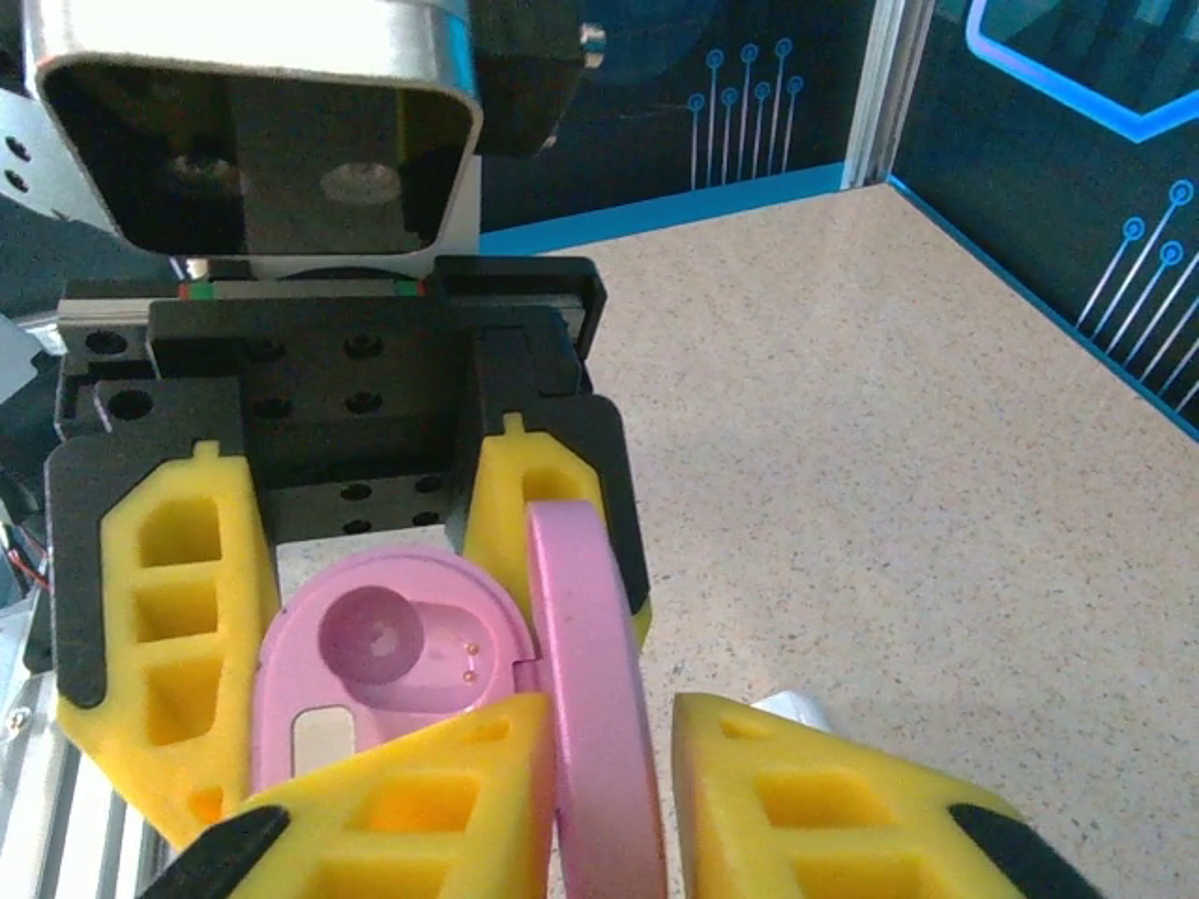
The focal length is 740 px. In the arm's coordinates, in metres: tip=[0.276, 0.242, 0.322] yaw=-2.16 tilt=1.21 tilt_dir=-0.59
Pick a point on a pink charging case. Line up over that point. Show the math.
Pink charging case: at (398, 641)
Spot straight below the gripper: (613, 729)
Offset right in the image ≈ -0.032 m
Offset up in the image ≈ 0.016 m
Image right, in the arm's axes = (cos(yaw), sin(yaw)) = (cos(-2.16), sin(-2.16)) = (-0.556, -0.831)
Image up, in the arm's axes = (-sin(yaw), cos(yaw)) = (0.831, -0.556)
Move = offset right × image right + offset up × image up = -0.032 × (-0.556, -0.831) + 0.016 × (0.831, -0.556) = (0.031, 0.018) m
Goal = tip + move = (0.276, 0.242) + (0.031, 0.018) = (0.307, 0.260) m
Length of the move = √(0.031² + 0.018²) = 0.036 m
Lined up already (within 0.02 m)? 0.036 ≥ 0.02, so no
